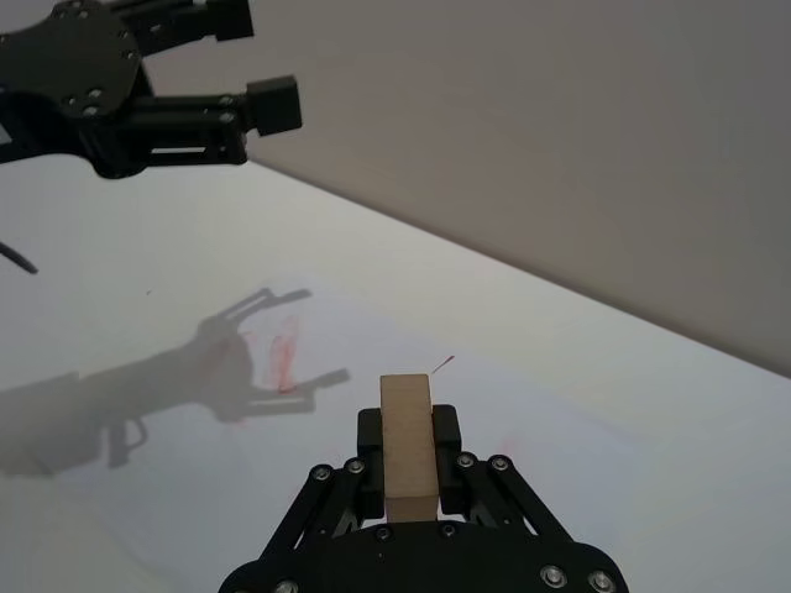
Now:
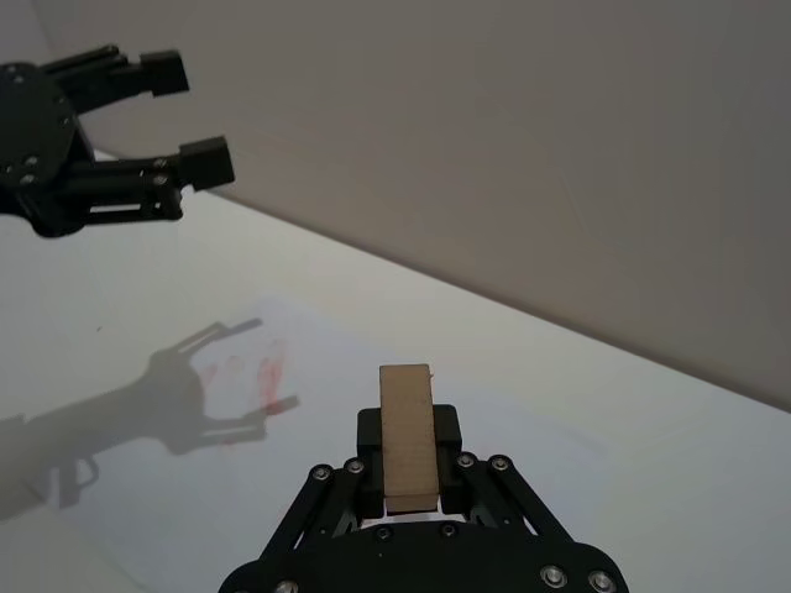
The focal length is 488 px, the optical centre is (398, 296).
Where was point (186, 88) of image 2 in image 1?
[250, 34]
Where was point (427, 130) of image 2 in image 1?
[493, 94]
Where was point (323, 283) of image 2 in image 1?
[374, 255]
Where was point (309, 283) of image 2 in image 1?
[360, 255]
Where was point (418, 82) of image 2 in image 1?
[487, 41]
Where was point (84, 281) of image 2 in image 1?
[135, 244]
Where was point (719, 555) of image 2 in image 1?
out of view
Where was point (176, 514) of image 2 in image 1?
[222, 482]
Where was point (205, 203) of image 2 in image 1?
[255, 171]
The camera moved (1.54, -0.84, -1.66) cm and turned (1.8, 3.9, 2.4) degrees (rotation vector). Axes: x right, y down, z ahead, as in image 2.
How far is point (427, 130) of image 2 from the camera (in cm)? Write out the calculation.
Match in image 1: (493, 94)
Lens distortion: small
Corrected for the turn = (493, 94) rotated by (-1.8, -3.9, -2.4) degrees = (450, 111)
Shift in x = 450 - 427 = 23 px
Pixels from centre = 450 - 398 = 52 px
Depth = (focal length * move right - pixels from centre * move ahead) / shift = (488 * 1.54 - 52 * (-1.66)) / 23 = (751.52 - (-86.32)) / 23 = 837.84 / 23 = 36.4 cm
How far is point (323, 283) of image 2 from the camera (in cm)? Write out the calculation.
Match in image 1: (374, 255)
Lens distortion: small
Corrected for the turn = (374, 255) rotated by (-1.8, -3.9, -2.4) degrees = (339, 272)
Shift in x = 339 - 323 = 16 px
Pixels from centre = 339 - 398 = -59 px
Depth = (focal length * move right - pixels from centre * move ahead) / shift = (488 * 1.54 - (-59) * (-1.66)) / 16 = (751.52 - 97.94) / 16 = 653.58 / 16 = 40.8 cm
